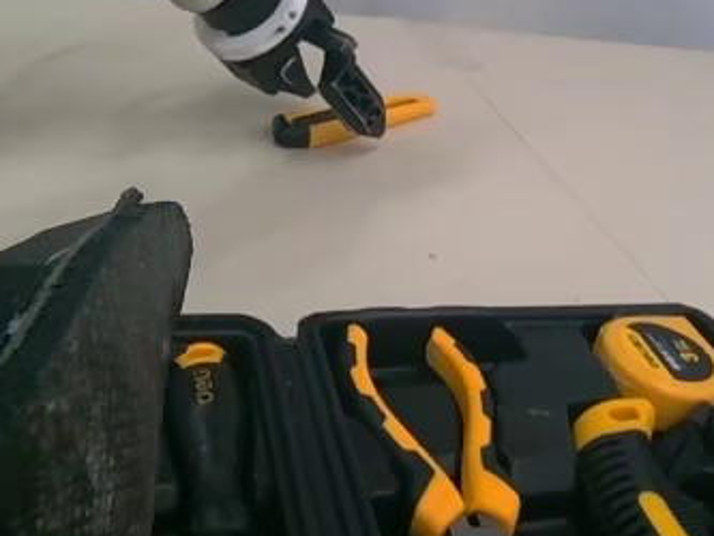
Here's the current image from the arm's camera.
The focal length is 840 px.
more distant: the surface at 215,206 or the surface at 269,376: The surface at 215,206
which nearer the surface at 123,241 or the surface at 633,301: The surface at 123,241
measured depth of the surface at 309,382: 293 mm
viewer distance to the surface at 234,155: 484 mm
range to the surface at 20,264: 73 mm
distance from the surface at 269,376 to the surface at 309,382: 14 mm
